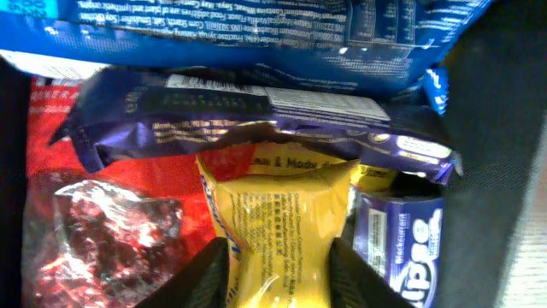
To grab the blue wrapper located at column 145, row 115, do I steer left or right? Left.
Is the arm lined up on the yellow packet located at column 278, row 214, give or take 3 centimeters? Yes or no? Yes.
